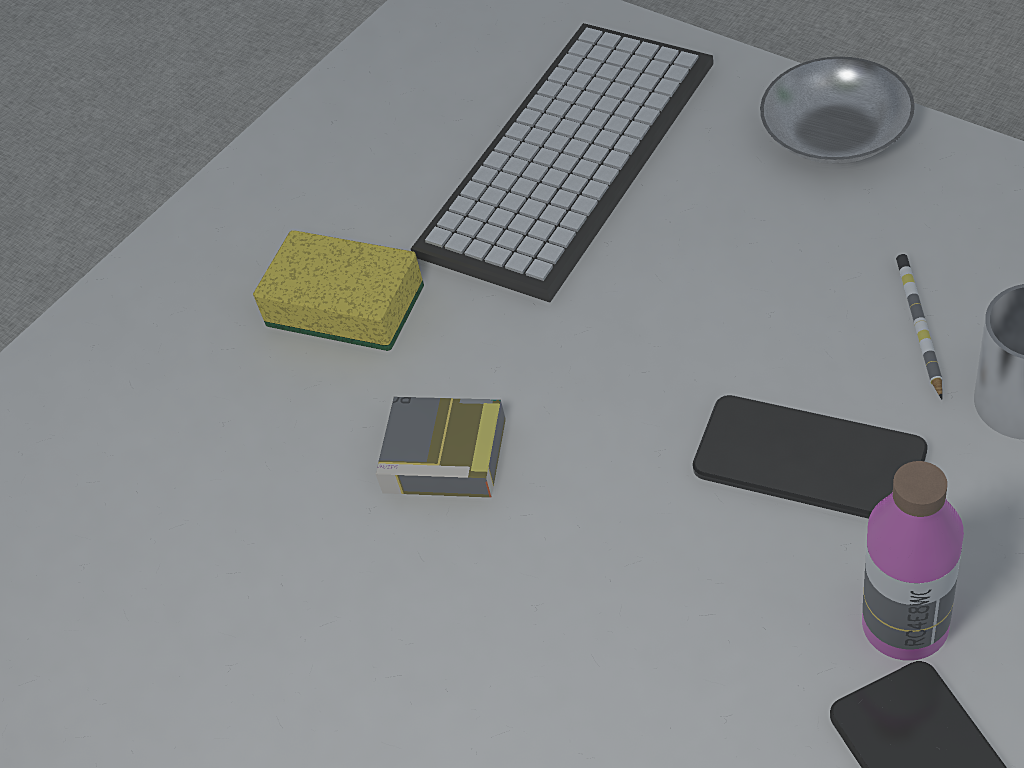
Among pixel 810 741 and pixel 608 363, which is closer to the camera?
pixel 810 741

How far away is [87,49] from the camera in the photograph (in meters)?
2.63

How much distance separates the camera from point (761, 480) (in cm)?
109.3

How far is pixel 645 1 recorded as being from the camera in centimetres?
249.6

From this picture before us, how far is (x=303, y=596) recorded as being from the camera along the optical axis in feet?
3.60

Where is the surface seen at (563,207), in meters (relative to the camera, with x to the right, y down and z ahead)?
(0.042, -0.144, 1.276)

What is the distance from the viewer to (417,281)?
124.9cm

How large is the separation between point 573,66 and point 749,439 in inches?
16.95

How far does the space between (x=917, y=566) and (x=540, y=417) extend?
1.121 ft

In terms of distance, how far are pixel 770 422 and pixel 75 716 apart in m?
0.53

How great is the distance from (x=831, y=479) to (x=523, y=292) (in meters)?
0.30

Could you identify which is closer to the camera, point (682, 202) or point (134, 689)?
point (134, 689)

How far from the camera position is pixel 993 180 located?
1.25 m

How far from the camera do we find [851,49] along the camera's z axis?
235.7 centimetres

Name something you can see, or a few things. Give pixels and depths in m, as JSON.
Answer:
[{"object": "box", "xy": [441, 447], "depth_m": 1.128}, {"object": "bowl", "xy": [837, 109], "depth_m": 1.317}]

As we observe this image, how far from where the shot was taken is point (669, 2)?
248.6 centimetres

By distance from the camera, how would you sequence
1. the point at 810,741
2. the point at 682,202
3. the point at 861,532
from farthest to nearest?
1. the point at 682,202
2. the point at 861,532
3. the point at 810,741

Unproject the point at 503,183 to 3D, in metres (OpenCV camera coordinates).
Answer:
(-0.007, -0.167, 1.301)
